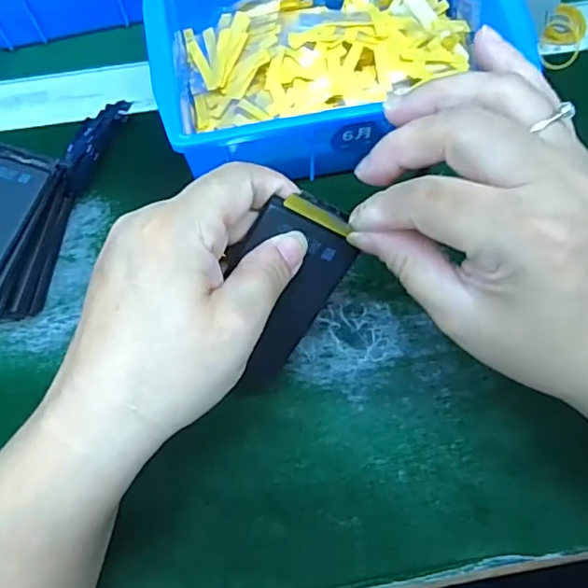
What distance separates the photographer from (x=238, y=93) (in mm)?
330

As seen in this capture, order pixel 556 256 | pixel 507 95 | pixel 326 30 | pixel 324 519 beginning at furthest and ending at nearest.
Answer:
pixel 326 30
pixel 324 519
pixel 507 95
pixel 556 256

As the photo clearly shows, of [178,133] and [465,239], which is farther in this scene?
[178,133]

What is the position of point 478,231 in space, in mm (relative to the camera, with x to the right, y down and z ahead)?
(57, -19, 171)

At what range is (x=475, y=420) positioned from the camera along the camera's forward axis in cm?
28.9

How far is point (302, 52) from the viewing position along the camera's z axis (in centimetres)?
33.1

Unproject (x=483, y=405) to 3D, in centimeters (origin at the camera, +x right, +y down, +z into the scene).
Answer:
(9.9, 5.9, 29.1)

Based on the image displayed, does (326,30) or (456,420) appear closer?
(456,420)

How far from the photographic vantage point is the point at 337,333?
0.997 ft

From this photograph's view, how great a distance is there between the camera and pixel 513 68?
20.3 centimetres

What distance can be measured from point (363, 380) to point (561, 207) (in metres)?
0.156

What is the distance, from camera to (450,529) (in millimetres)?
267

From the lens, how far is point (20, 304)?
292mm

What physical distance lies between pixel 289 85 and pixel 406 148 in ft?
0.515

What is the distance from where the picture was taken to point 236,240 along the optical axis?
0.219m

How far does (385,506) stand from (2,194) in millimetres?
251

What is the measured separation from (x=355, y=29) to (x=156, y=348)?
260 mm

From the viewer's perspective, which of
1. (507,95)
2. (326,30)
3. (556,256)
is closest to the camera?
(556,256)

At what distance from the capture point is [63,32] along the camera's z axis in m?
0.376

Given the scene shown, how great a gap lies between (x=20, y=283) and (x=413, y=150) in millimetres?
214

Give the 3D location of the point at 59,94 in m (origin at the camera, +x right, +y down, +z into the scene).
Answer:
(-0.155, -0.132, 0.366)

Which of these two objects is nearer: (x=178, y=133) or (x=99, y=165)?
(x=178, y=133)

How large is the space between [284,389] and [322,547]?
7.8 cm
